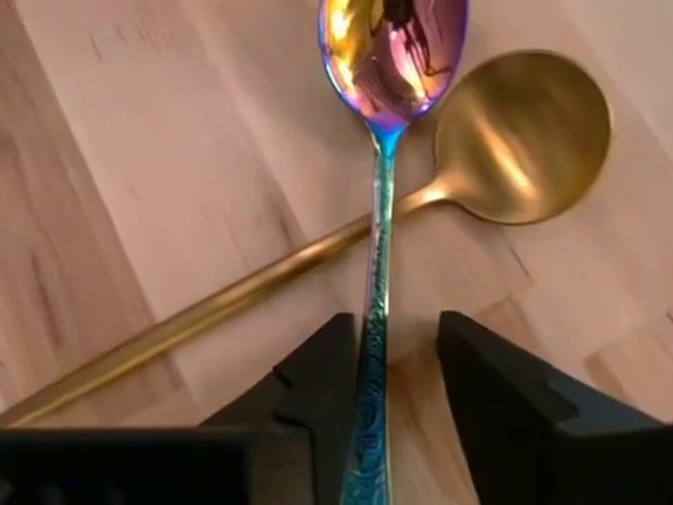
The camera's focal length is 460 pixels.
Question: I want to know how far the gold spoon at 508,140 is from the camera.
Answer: 98 mm

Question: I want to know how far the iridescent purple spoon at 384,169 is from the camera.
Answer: 107 mm

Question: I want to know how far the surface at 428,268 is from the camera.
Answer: 111 mm

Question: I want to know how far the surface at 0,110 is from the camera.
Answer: 130 mm

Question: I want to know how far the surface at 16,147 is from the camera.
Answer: 127 mm

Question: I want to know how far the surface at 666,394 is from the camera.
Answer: 101 mm

